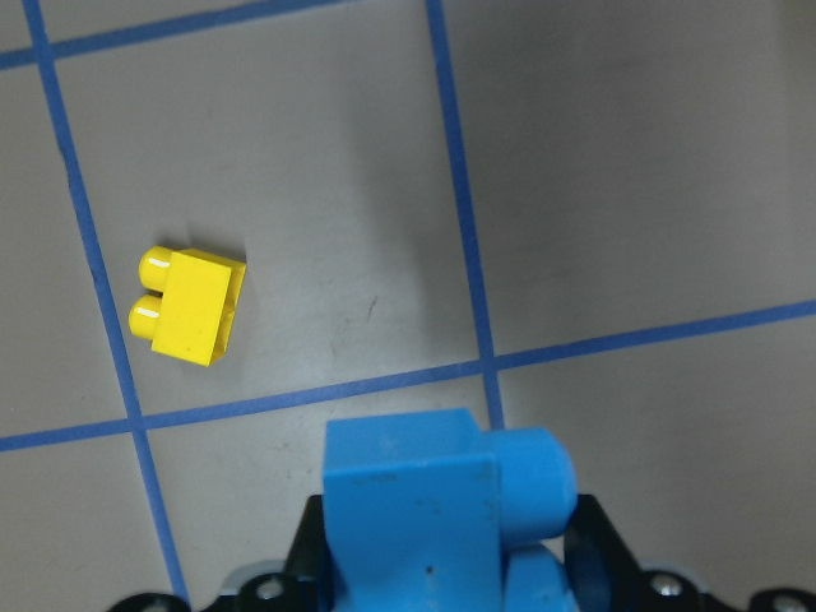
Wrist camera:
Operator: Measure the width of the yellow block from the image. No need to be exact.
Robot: 0.06 m
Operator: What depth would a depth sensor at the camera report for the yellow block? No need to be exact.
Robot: 0.37 m
